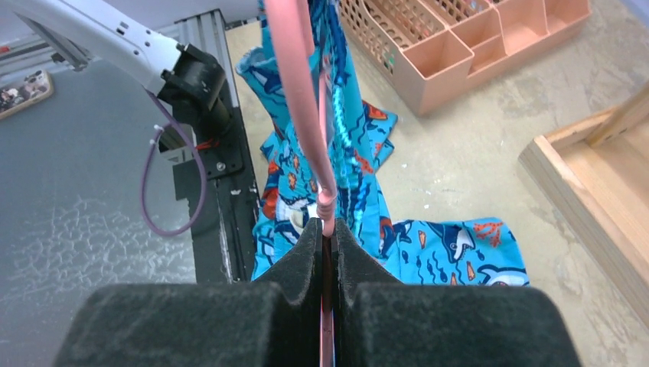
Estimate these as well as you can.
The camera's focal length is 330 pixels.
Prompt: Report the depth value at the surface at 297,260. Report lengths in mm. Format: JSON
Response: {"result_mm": 94}

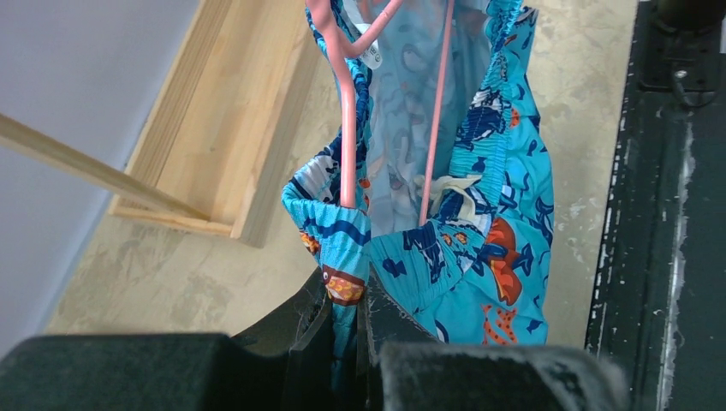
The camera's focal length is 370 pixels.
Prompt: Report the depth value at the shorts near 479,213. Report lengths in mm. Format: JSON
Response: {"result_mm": 237}

